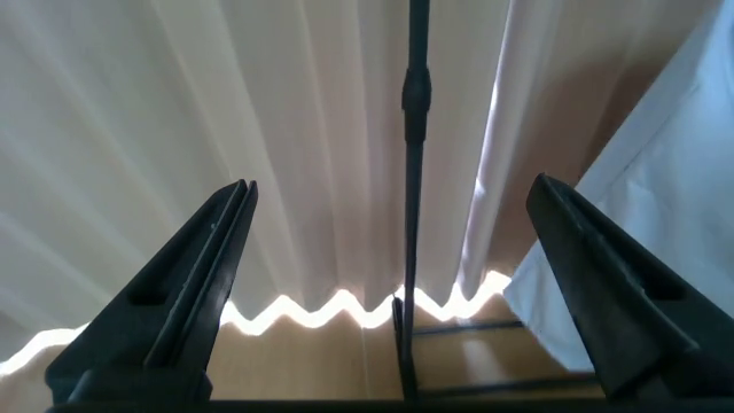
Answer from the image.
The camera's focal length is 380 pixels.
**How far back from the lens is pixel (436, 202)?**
Pixel (436, 202) sits 31.8 inches from the camera.

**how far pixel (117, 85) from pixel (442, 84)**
The segment joining pixel (117, 85) and pixel (442, 84) has a length of 19.2 inches.

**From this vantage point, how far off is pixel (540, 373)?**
Seen from the camera, pixel (540, 373) lies at a depth of 39.0 inches.

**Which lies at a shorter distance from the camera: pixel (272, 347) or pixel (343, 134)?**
Between pixel (272, 347) and pixel (343, 134), the one that comes first in depth is pixel (343, 134).

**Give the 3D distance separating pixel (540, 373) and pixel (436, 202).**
Measured point to point, pixel (540, 373) and pixel (436, 202) are 23.2 inches apart.

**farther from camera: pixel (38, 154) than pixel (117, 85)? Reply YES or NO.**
YES

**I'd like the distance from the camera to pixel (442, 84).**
The distance from the camera to pixel (442, 84) comes out to 22.9 inches.

